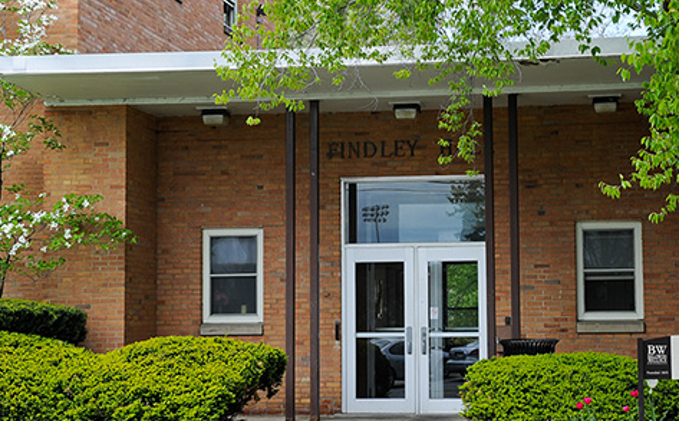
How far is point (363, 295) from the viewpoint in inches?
633

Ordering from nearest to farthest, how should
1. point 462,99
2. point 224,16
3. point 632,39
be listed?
point 632,39 → point 462,99 → point 224,16

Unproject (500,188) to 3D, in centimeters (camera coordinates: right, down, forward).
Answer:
(217, -29, 1581)

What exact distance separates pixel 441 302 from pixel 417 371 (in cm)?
97

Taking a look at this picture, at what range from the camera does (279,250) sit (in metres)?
16.3

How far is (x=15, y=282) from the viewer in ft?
51.2

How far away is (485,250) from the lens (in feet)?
47.4

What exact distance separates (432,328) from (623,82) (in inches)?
161

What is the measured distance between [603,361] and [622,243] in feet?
12.2

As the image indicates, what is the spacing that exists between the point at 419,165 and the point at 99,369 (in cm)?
566

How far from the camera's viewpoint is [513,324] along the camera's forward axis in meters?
13.8

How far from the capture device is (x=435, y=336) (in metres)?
15.7

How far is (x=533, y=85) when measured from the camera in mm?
14597

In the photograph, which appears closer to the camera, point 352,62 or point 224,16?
point 352,62

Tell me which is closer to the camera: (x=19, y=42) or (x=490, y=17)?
(x=490, y=17)

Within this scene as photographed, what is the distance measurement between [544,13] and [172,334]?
7.37m

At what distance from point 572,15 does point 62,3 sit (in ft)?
24.6

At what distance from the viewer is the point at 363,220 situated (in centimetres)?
1624

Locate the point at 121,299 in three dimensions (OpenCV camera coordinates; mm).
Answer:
(-2820, 1150, 15215)

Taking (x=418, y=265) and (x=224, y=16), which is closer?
(x=418, y=265)

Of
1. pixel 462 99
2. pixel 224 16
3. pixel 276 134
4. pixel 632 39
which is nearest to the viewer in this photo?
pixel 632 39

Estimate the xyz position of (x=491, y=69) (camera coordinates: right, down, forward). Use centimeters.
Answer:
(163, -151, 1255)

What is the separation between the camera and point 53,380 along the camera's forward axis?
12.2 metres
